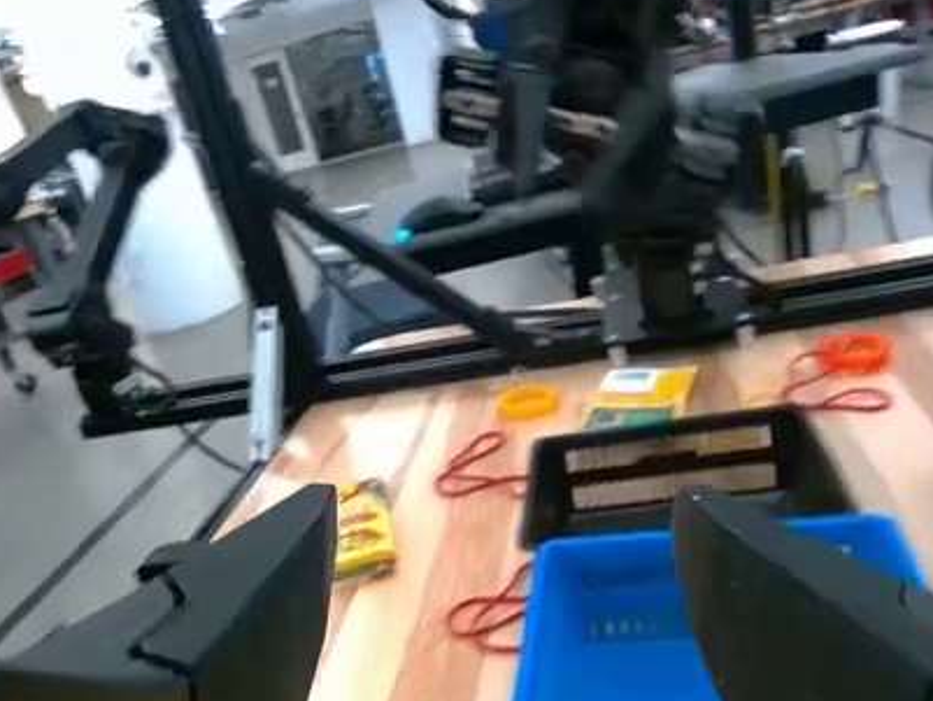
Moving sideways, through which edge could the blue basket located at column 610, row 653 leave the frame after the shorter trip: left or right?
(A) right
(B) left
Answer: (A) right
If the camera wanted to lean toward the blue basket located at column 610, row 653, which way would it lean, right or left?
(A) left
(B) right
Answer: (B) right
